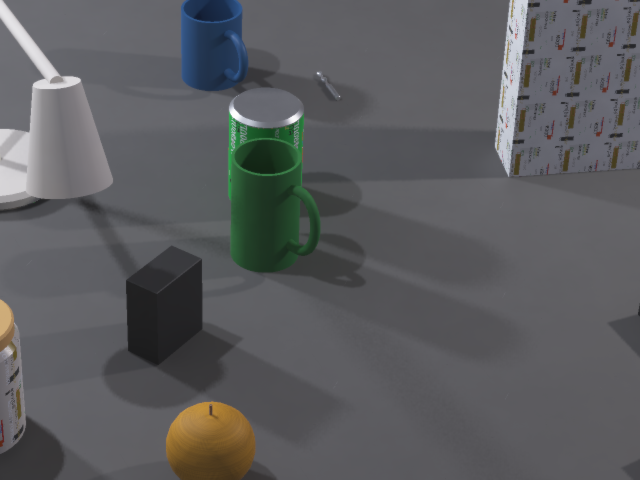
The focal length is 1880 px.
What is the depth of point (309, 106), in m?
2.061
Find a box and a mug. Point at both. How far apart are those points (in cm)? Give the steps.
Box: at (164, 304), depth ≈ 165.7 cm
Mug: at (212, 44), depth ≈ 204.7 cm
Offset across the image ≈ 27.0 cm
Depth offset = 204.7 - 165.7 = 39.0 cm
Total distance = sqrt(offset across the image^2 + depth offset^2) = sqrt(27.0^2 + 39.0^2) = 47.4 cm
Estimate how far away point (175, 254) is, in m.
1.687
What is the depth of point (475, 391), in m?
1.672
